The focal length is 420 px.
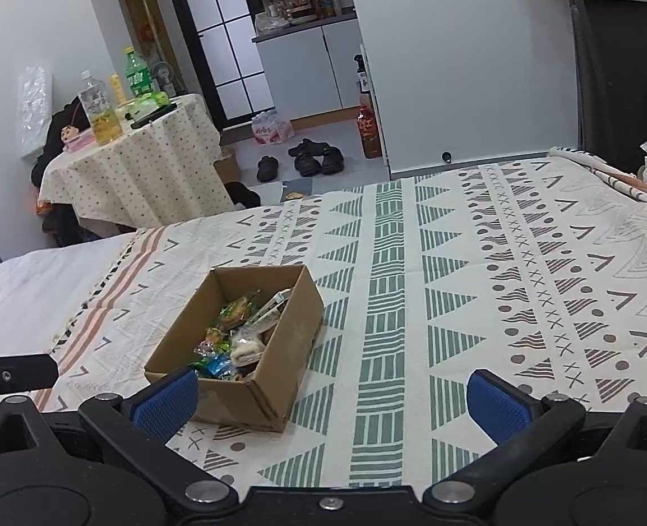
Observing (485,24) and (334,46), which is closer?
(485,24)

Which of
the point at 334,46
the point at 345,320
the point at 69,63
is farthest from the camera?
the point at 334,46

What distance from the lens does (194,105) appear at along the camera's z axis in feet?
3.89

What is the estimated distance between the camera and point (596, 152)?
0.72 m

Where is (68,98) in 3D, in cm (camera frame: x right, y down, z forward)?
(-125.9, -80.9, 166.3)

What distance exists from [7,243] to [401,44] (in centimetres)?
197.0

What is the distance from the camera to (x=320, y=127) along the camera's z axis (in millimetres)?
2837

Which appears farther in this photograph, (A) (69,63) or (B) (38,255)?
(A) (69,63)

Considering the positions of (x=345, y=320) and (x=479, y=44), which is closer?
(x=345, y=320)

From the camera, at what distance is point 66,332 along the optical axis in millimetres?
736

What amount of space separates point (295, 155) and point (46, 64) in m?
1.51

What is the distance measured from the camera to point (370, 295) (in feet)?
1.95

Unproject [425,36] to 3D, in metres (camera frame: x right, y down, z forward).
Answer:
(0.412, -0.926, 1.488)

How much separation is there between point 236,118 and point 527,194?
10.613ft

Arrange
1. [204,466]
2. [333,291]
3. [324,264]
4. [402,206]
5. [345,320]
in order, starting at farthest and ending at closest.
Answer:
[402,206] → [324,264] → [333,291] → [345,320] → [204,466]

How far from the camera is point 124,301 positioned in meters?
0.78

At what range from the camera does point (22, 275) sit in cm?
105.9

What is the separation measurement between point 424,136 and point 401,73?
30.5 cm

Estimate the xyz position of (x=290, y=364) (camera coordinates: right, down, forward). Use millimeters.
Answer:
(-37, 112, 456)

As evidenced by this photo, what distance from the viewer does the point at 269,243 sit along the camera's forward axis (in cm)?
82.7

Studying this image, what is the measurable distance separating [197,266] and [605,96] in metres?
0.90

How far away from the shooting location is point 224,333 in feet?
1.81

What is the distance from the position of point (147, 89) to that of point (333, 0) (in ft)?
7.29
